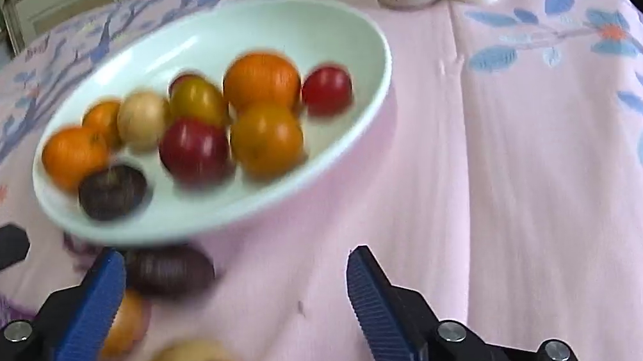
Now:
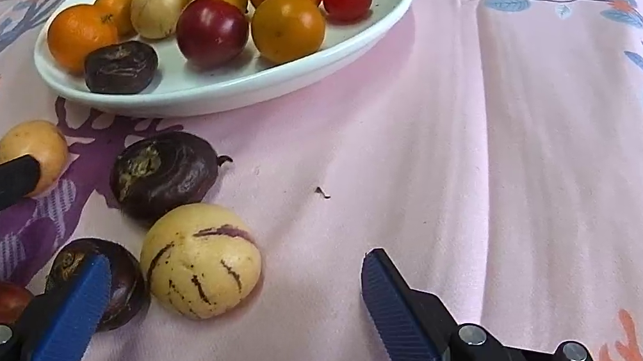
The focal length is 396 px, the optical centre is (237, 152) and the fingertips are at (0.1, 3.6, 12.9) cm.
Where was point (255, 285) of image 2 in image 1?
out of view
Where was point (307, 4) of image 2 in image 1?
[282, 114]
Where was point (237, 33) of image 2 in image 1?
[217, 152]
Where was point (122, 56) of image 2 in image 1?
[111, 183]
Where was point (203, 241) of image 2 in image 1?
out of view
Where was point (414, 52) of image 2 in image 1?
[396, 137]
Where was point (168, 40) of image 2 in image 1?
[156, 151]
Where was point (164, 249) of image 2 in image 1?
out of view
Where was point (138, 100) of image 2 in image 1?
[128, 232]
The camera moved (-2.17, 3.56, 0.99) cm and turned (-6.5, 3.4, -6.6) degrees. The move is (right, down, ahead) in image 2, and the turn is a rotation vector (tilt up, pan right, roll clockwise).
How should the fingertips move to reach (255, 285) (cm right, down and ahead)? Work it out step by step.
Same point in image 1: out of view, so can't triangulate
Depth by eye ~ 12.7 cm
Right of the camera ~ 0.6 cm
Down from the camera ~ 4.5 cm
Offset = (right, down, depth) - fingertips = (0.6, 4.5, 12.7) - (0.1, 3.6, 12.9) = (0.5, 0.9, -0.2) cm
Would the fingertips close on that exact spot? yes
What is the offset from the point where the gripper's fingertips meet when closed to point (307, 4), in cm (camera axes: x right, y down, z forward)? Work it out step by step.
Same point in image 1: (282, 114)
Lens distortion: too large to triangulate
Depth by eye ~ 18.5 cm
Right of the camera ~ 3.5 cm
Down from the camera ~ -7.3 cm
Offset = (right, down, depth) - fingertips = (3.5, -7.3, 18.5) - (0.1, 3.6, 12.9) = (3.4, -10.9, 5.6) cm
Would the fingertips close on that exact spot? no
